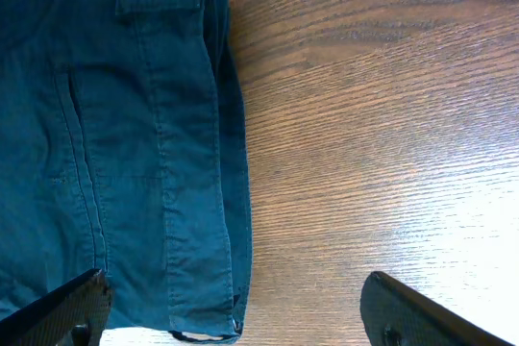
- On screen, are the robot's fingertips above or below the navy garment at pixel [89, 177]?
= Below
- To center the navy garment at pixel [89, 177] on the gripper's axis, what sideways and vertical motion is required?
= Left 10.3cm / down 2.3cm
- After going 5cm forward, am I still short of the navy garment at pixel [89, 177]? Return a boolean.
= True
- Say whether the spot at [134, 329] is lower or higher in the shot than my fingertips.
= Lower
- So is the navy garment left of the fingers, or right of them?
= left
